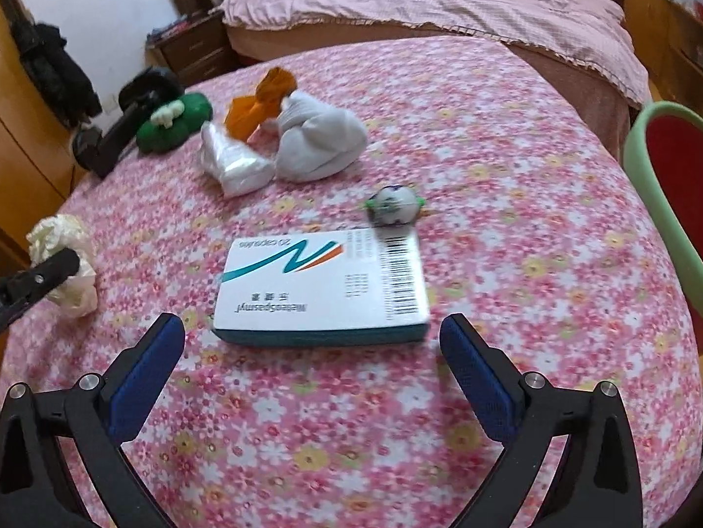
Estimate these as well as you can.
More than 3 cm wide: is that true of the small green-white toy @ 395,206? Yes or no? no
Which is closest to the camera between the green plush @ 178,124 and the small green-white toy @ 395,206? small green-white toy
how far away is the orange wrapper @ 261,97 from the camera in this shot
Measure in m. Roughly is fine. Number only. 0.21
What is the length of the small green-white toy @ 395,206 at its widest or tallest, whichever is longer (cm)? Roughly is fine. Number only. 3
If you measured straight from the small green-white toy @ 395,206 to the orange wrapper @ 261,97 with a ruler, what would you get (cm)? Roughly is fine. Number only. 14
